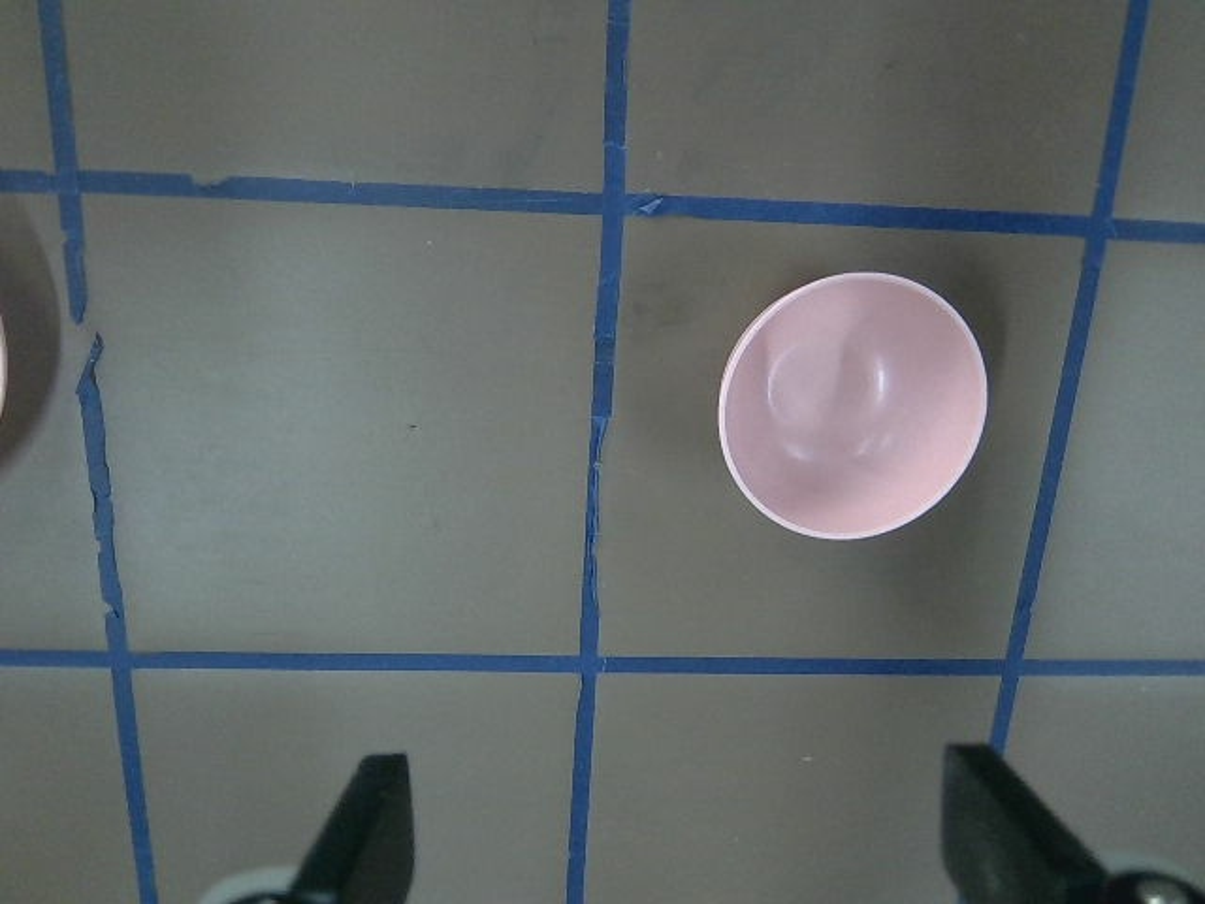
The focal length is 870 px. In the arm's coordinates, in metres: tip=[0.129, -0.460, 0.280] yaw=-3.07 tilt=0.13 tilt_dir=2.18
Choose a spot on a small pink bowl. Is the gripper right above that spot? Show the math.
Small pink bowl: pixel (855, 381)
Spot straight below the gripper: (595, 449)
Offset right in the picture ≈ 0.127 m
Offset up in the picture ≈ 0.031 m
Picture right, in the arm's axes = (cos(yaw), sin(yaw)) = (cos(-3.07), sin(-3.07)) = (-0.997, -0.072)
Picture up, in the arm's axes = (-sin(yaw), cos(yaw)) = (0.072, -0.997)
Move = offset right × picture right + offset up × picture up = 0.127 × (-0.997, -0.072) + 0.031 × (0.072, -0.997) = (-0.124, -0.040) m
Goal = tip + move = (0.129, -0.460) + (-0.124, -0.040) = (0.005, -0.500) m
Length of the move = √((-0.124)² + (-0.040)²) = 0.130 m
Lined up (within 0.02 m)? 0.130 ≥ 0.02, so no
